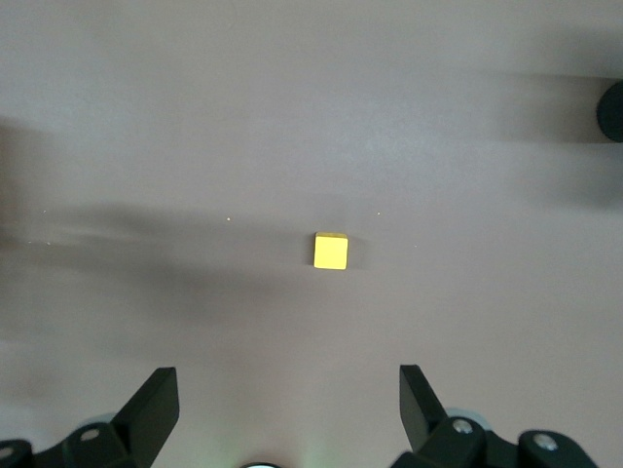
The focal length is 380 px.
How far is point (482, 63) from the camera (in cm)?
57.5
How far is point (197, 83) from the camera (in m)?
0.594
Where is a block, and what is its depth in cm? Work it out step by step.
Location: (331, 251)
Edges: (329, 268), (332, 233)
Size in pixels = √((332 − 329)² + (268 − 233)²) = 35 px
Physical size ≈ 5.4 cm
Depth = focal length × physical size / size in pixels = 380 × 5.4 / 35 = 58.6 cm
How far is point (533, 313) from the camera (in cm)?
63.4
